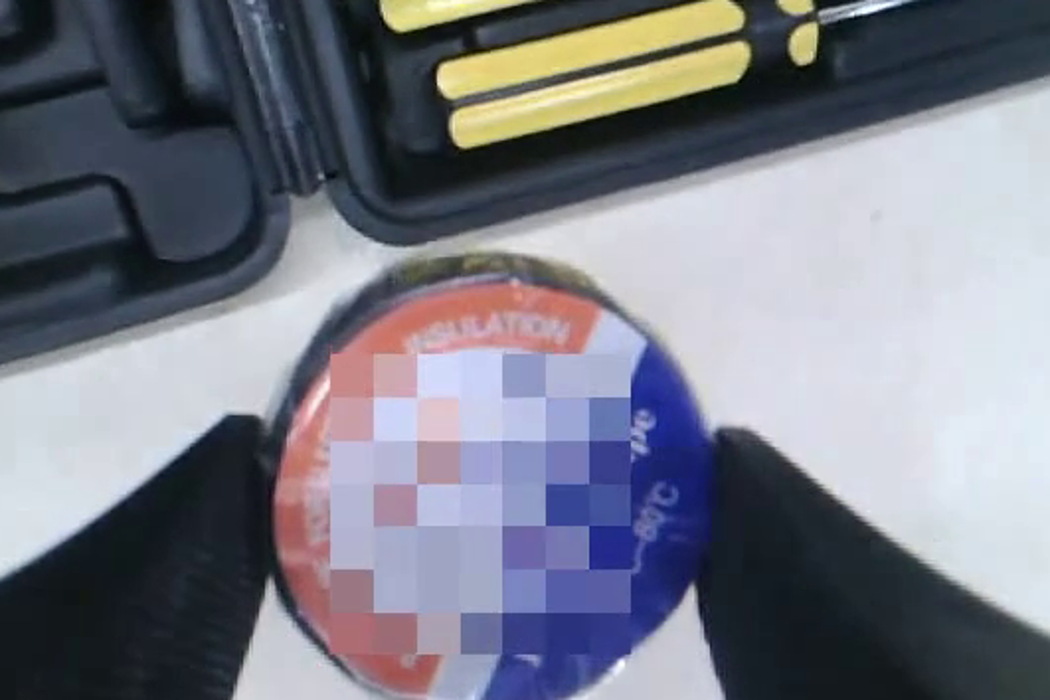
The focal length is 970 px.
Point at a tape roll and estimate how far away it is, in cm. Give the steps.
Pixel: (491, 447)
Endpoints: (275, 484), (708, 484)
Size in the image = 708 - 275 = 433 px
True size ≈ 4.9 cm
Distance = focal length × true size / size in the image = 970 × 4.9 / 433 = 11.0 cm
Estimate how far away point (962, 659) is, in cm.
6.9
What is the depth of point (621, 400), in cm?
10.9
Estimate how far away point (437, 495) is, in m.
0.109
